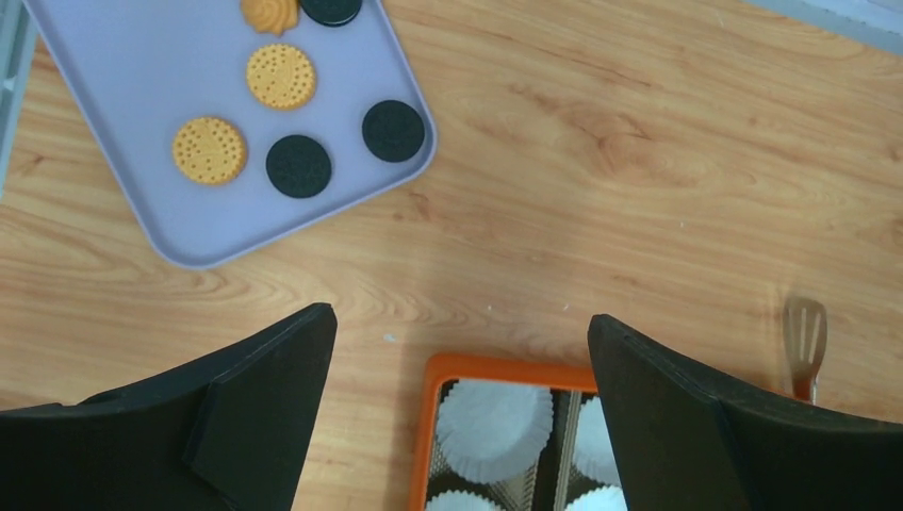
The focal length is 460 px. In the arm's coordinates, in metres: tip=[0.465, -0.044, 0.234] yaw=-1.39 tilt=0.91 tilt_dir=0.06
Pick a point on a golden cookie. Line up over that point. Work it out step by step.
Golden cookie: pixel (280, 75)
Spot straight below the gripper: (418, 290)
Offset right in the picture ≈ -0.103 m
Offset up in the picture ≈ 0.155 m
Picture right, in the arm's axes = (cos(yaw), sin(yaw)) = (cos(-1.39), sin(-1.39)) = (0.180, -0.984)
Picture up, in the arm's axes = (-sin(yaw), cos(yaw)) = (0.984, 0.180)
Move = offset right · picture right + offset up · picture up = -0.103 · (0.180, -0.984) + 0.155 · (0.984, 0.180) = (0.134, 0.129) m
Goal = tip + move = (0.465, -0.044) + (0.134, 0.129) = (0.599, 0.085) m
Length of the move = √(0.134² + 0.129²) = 0.186 m
Lined up to begin with (within 0.02 m)? 0.186 ≥ 0.02, so no
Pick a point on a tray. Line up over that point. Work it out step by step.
Tray: pixel (151, 55)
Spot straight below the gripper: (418, 290)
Offset right in the picture ≈ -0.194 m
Offset up in the picture ≈ 0.167 m
Picture right, in the arm's axes = (cos(yaw), sin(yaw)) = (cos(-1.39), sin(-1.39)) = (0.180, -0.984)
Picture up, in the arm's axes = (-sin(yaw), cos(yaw)) = (0.984, 0.180)
Move = offset right · picture right + offset up · picture up = -0.194 · (0.180, -0.984) + 0.167 · (0.984, 0.180) = (0.129, 0.221) m
Goal = tip + move = (0.465, -0.044) + (0.129, 0.221) = (0.594, 0.177) m
Length of the move = √(0.129² + 0.221²) = 0.256 m
Lined up to begin with (within 0.02 m)? 0.256 ≥ 0.02, so no
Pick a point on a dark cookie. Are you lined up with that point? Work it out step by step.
Dark cookie: pixel (299, 165)
Spot straight below the gripper: (418, 290)
Offset right in the picture ≈ -0.088 m
Offset up in the picture ≈ 0.090 m
Picture right, in the arm's axes = (cos(yaw), sin(yaw)) = (cos(-1.39), sin(-1.39)) = (0.180, -0.984)
Picture up, in the arm's axes = (-sin(yaw), cos(yaw)) = (0.984, 0.180)
Move = offset right · picture right + offset up · picture up = -0.088 · (0.180, -0.984) + 0.090 · (0.984, 0.180) = (0.073, 0.103) m
Goal = tip + move = (0.465, -0.044) + (0.073, 0.103) = (0.538, 0.059) m
Length of the move = √(0.073² + 0.103²) = 0.126 m
Lined up (within 0.02 m)? 0.126 ≥ 0.02, so no
